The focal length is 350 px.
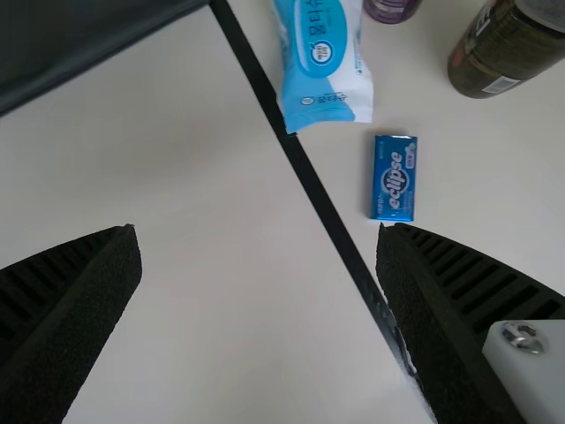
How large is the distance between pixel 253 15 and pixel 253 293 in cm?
28.4

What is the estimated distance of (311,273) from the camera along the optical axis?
1.106ft

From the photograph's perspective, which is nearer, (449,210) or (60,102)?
(449,210)

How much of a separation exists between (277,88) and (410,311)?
30.4 cm

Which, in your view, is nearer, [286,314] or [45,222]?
[286,314]

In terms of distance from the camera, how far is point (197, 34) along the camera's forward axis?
359 mm

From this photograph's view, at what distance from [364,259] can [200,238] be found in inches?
6.37

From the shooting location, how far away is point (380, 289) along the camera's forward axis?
332 mm

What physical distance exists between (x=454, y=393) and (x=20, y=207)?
0.431 meters

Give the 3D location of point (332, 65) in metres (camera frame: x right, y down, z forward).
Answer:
(0.042, -0.124, 0.293)

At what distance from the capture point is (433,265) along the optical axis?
9.1 cm

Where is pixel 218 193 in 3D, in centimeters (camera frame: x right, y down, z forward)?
(-6.5, -1.9, 34.8)

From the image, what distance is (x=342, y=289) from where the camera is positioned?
1.096ft

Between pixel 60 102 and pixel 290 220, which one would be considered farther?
pixel 60 102

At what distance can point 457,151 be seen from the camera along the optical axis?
13.11 inches

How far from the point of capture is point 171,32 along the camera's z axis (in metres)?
0.361

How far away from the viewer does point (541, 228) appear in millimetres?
323

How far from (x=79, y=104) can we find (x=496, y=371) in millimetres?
420

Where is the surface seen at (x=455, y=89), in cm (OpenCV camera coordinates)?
(16.8, -11.9, 33.7)

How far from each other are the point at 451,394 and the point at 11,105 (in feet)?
1.515

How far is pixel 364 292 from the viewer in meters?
0.333
